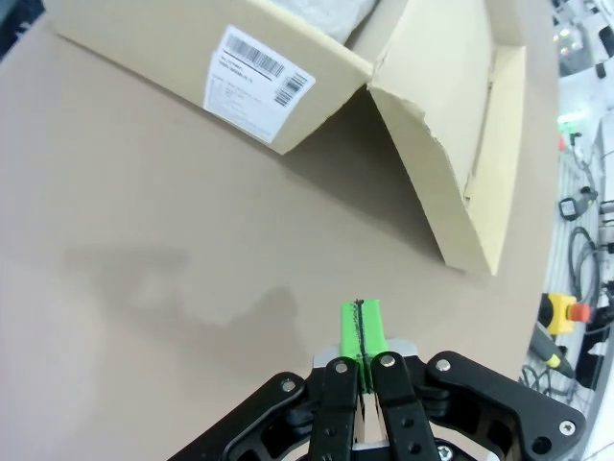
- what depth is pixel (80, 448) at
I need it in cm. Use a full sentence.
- Along the camera's viewing axis, pixel (80, 448) is 16.5 centimeters out.
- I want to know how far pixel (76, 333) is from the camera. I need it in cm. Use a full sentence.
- The distance from the camera to pixel (76, 333) comes out to 17.8 centimeters.
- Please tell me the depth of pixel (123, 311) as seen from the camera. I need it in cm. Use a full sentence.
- In camera coordinates, pixel (123, 311) has a depth of 19.3 centimeters.
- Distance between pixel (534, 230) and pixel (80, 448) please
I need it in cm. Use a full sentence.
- The distance from pixel (534, 230) to pixel (80, 448) is 50.9 centimeters.
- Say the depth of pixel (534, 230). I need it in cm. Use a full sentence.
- Pixel (534, 230) is at a depth of 37.7 centimeters.
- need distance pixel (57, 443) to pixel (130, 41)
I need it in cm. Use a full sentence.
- The segment joining pixel (57, 443) and pixel (130, 41) has a length of 26.7 centimeters.
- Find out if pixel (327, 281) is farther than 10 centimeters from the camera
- Yes.
